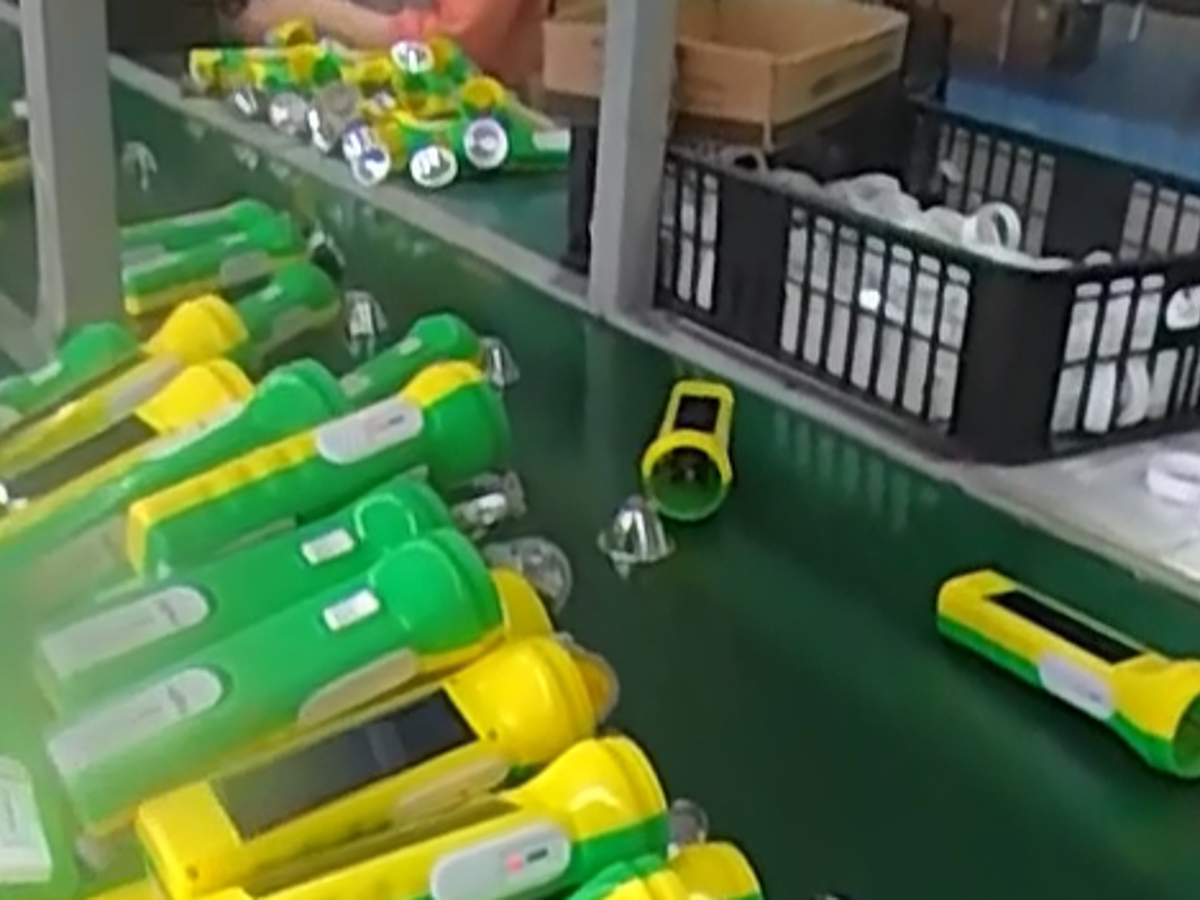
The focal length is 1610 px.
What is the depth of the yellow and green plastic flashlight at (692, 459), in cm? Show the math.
Edges: (687, 378), (685, 523)
Real span ≈ 9.2 cm
Apparent span = √((687 - 685)² + (523 - 378)²) = 145 px
Distance from the camera = focal length × real span / apparent span = 1610 × 9.2 / 145 = 102.2 cm
